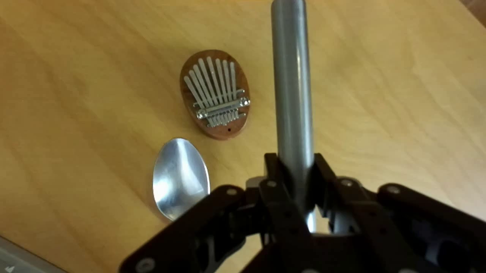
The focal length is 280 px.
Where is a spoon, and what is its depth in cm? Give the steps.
Pixel: (181, 176)
Edges: (153, 194), (201, 157)
Apparent span = sqrt((201 - 153)^2 + (194 - 157)^2) = 61 px
Real span ≈ 4.5 cm
Depth = focal length * real span / apparent span = 280 * 4.5 / 61 = 20.7 cm
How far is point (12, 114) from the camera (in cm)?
20.8
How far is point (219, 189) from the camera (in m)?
0.123
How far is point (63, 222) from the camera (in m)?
0.206
